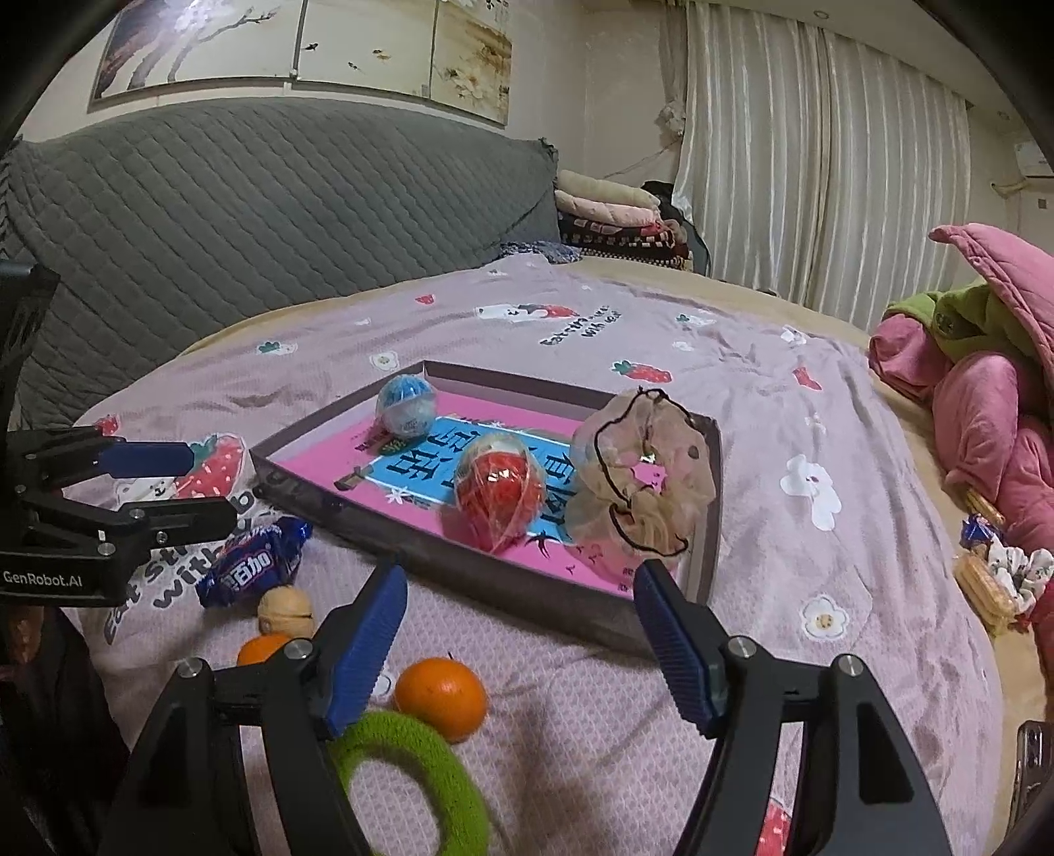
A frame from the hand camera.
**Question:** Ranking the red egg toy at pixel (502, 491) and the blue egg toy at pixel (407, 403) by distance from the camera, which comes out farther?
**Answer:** The blue egg toy.

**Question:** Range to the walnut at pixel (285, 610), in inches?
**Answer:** 6.5 in.

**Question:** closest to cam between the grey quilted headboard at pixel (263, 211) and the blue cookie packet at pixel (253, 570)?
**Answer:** The blue cookie packet.

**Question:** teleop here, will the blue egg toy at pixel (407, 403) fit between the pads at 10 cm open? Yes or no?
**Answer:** Yes.

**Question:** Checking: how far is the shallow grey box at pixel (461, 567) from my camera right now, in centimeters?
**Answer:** 19.0 cm.

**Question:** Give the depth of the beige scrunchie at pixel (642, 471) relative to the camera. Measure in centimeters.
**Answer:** 23.4 cm.

